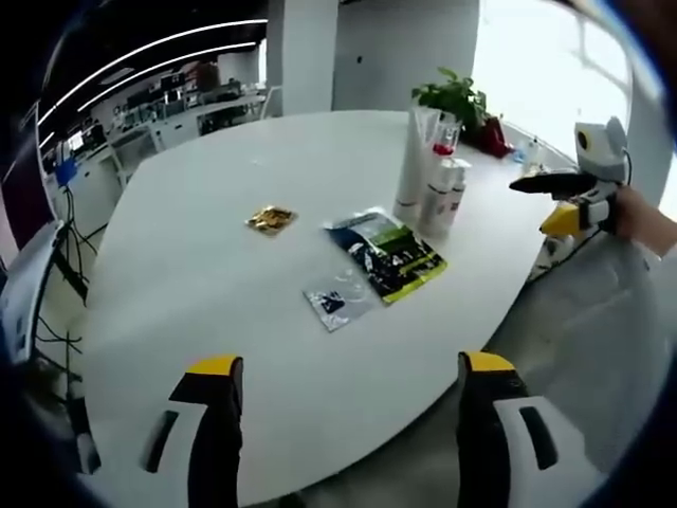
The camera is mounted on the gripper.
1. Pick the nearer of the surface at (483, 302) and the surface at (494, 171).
The nearer one is the surface at (483, 302).
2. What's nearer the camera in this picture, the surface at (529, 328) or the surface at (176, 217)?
Pretty sure it's the surface at (529, 328).
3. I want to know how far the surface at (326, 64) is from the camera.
I'd say 2149 millimeters.
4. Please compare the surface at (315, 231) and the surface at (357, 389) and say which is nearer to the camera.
That would be the surface at (357, 389).
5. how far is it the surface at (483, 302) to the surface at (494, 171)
About 639 millimeters apart.
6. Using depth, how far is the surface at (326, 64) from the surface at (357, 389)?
That's roughly 3280 millimeters.
